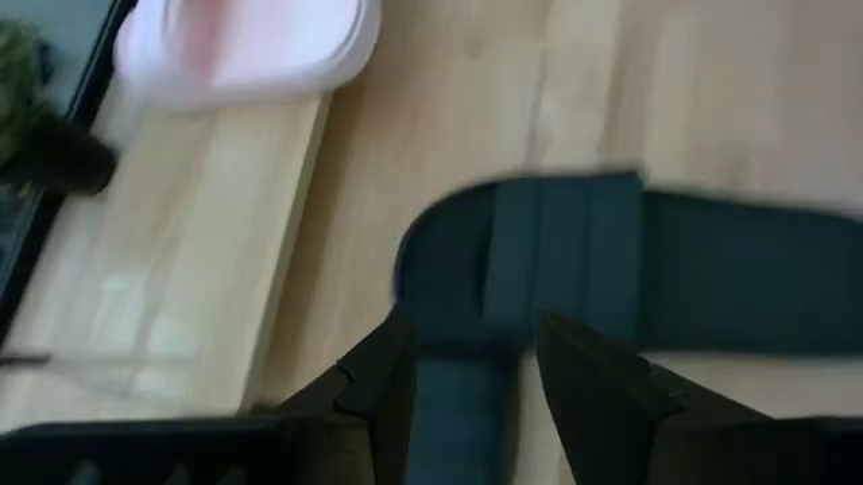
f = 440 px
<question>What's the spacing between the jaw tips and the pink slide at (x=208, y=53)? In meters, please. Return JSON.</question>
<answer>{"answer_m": 0.326}</answer>
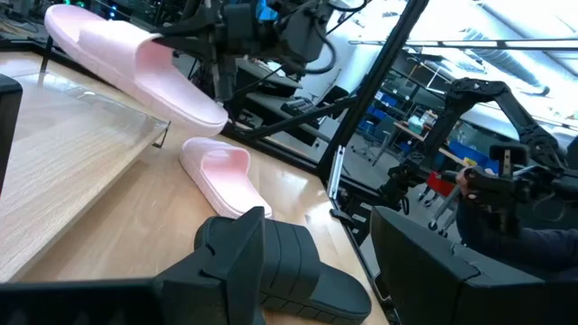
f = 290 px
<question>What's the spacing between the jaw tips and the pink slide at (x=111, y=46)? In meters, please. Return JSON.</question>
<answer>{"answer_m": 0.381}</answer>
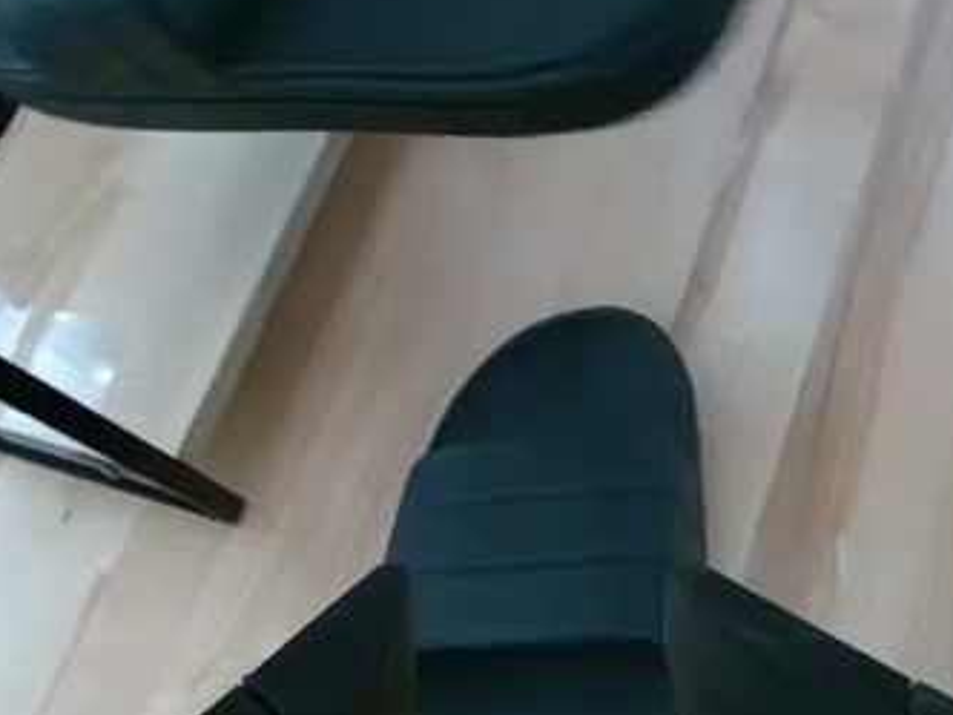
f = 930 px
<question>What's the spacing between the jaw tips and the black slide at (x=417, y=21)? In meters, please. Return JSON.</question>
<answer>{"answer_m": 0.168}</answer>
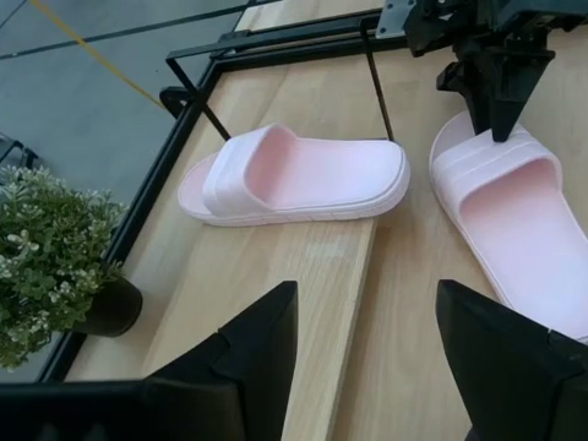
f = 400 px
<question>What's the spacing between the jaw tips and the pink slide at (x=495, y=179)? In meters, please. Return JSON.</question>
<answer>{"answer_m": 0.274}</answer>
